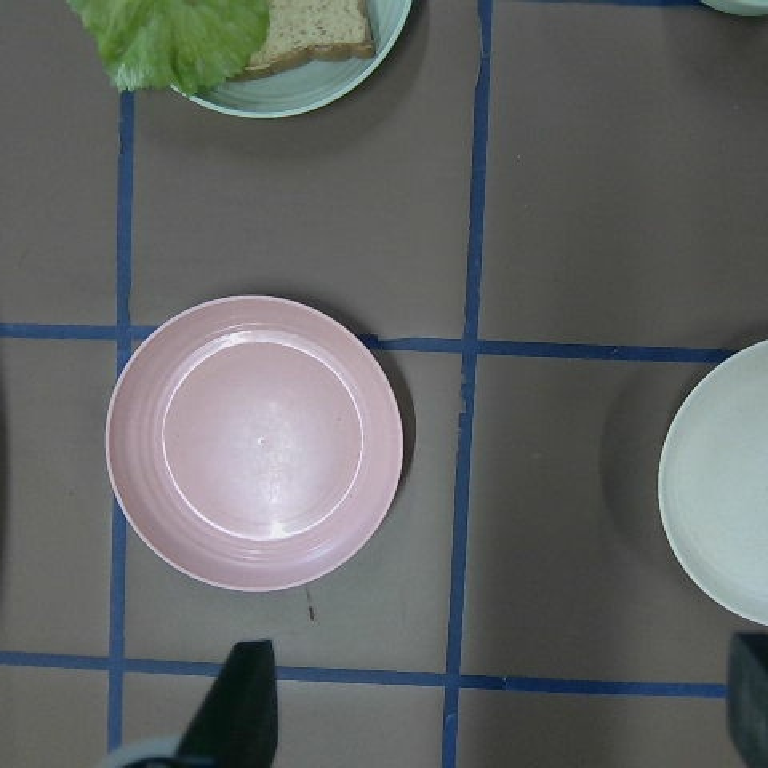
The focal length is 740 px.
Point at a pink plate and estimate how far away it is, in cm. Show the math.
Pixel: (255, 442)
Endpoints: (106, 444), (402, 444)
Span in pixels = 402 - 106 = 296 px
Actual span ≈ 20.2 cm
Distance from the camera = focal length * actual span / span in pixels = 740 * 20.2 / 296 = 50.5 cm
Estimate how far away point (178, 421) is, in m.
0.523
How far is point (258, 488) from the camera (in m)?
0.525
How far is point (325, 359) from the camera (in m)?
0.517
